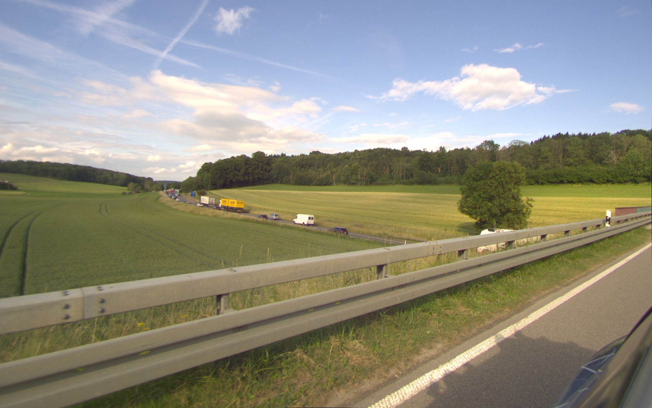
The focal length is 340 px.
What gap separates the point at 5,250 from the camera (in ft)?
115

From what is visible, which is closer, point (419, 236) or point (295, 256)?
point (295, 256)

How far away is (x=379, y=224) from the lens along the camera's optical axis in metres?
73.6

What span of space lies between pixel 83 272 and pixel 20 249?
598 inches

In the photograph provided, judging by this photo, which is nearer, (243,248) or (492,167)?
(243,248)

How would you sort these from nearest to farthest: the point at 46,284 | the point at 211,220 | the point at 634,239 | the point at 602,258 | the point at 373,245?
the point at 602,258 → the point at 634,239 → the point at 46,284 → the point at 373,245 → the point at 211,220

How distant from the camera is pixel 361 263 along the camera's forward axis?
3418 cm

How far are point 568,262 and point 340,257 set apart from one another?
29.4 meters

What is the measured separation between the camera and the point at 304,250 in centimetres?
4124

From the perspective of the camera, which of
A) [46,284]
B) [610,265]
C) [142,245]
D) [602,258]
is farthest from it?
[142,245]

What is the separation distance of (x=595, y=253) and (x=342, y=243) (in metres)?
37.9

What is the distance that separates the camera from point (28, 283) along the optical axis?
23678 mm

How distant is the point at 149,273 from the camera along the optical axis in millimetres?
27922

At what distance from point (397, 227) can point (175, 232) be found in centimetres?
4262

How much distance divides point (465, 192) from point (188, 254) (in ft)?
158

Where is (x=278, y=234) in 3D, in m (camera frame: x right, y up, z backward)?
(-7.18, -5.37, -55.63)

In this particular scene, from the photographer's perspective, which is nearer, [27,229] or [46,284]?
[46,284]

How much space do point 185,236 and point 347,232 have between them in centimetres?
2643

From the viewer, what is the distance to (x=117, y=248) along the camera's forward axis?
38382 millimetres

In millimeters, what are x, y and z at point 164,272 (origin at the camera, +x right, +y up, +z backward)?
(-13499, -5963, -28994)

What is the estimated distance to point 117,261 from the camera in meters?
32.0

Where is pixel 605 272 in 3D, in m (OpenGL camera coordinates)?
(6.22, -1.51, -7.38)

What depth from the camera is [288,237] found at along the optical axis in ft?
173
